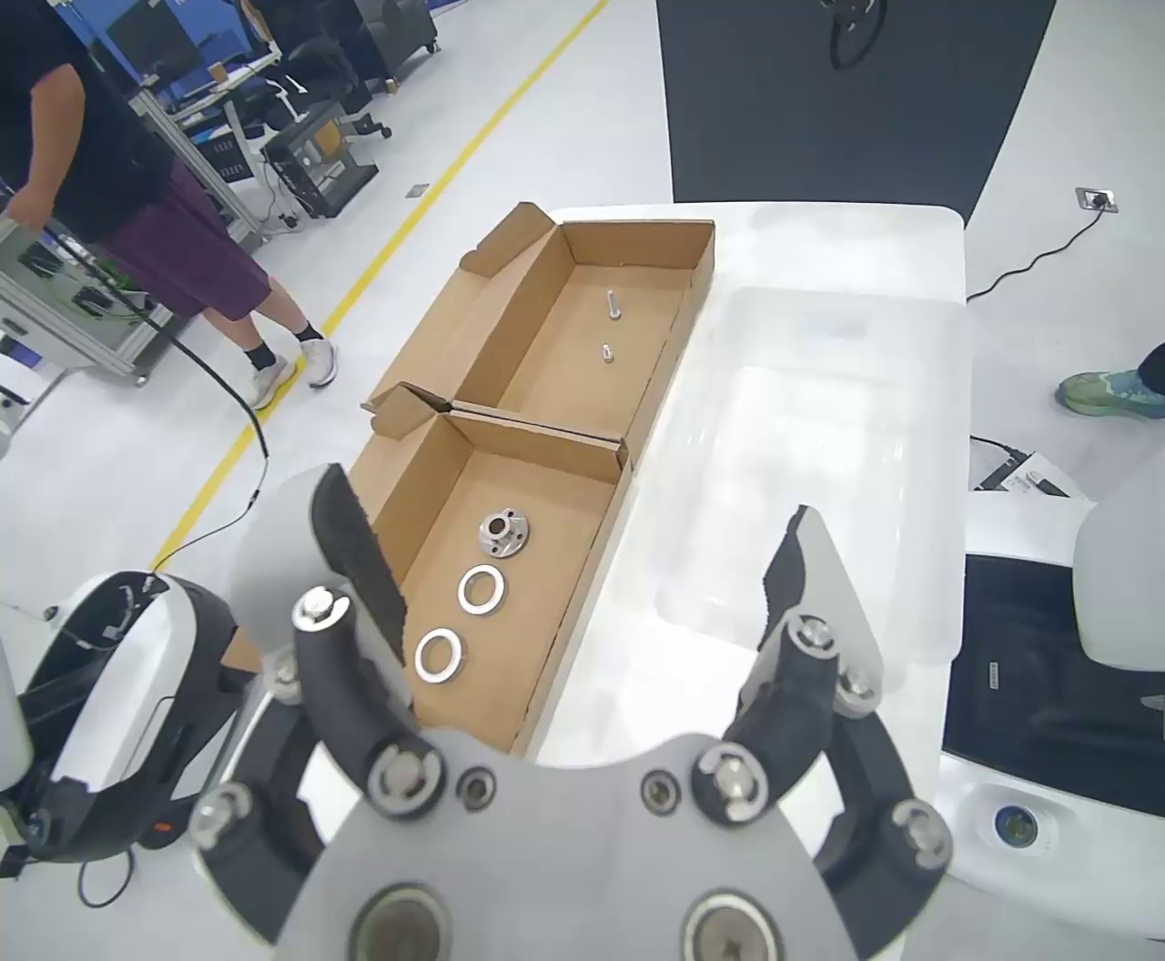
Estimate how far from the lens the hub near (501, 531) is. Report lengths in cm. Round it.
~46 cm
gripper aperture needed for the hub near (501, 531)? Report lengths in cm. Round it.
~6 cm
